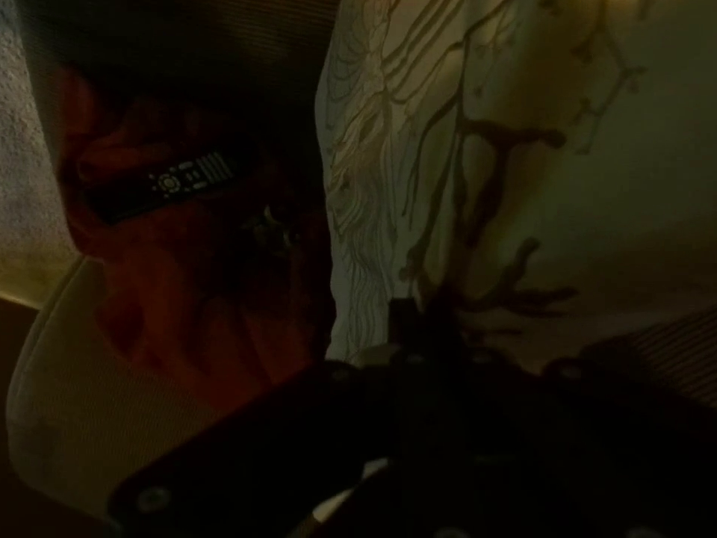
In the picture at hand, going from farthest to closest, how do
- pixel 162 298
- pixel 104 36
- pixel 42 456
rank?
pixel 42 456 > pixel 162 298 > pixel 104 36

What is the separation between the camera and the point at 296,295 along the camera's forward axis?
0.631m

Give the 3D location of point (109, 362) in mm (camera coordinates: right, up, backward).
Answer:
(-354, -133, -756)

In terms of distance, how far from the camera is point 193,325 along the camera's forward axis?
2.219 ft

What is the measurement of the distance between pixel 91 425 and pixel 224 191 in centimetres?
39.1

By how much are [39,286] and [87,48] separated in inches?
51.78

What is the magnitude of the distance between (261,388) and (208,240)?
0.643 feet

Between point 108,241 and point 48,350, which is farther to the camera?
point 48,350

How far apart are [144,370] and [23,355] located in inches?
9.89

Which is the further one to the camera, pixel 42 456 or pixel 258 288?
pixel 42 456

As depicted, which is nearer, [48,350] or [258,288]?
[258,288]

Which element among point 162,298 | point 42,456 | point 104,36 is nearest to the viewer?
point 104,36

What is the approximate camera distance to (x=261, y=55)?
564 mm

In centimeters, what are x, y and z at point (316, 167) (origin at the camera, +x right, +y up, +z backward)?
(-5.1, 12.1, -65.0)

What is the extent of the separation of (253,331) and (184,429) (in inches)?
7.18

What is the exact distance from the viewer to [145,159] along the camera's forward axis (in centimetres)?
62.8

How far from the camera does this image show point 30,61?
0.627 meters

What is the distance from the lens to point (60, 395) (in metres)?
0.759

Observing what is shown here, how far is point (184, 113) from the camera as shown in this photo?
599 millimetres

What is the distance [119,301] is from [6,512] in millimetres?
848

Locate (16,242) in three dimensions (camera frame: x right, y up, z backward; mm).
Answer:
(-1003, 78, -1544)

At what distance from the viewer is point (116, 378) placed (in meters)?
0.749

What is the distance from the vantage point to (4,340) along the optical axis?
1.514 meters
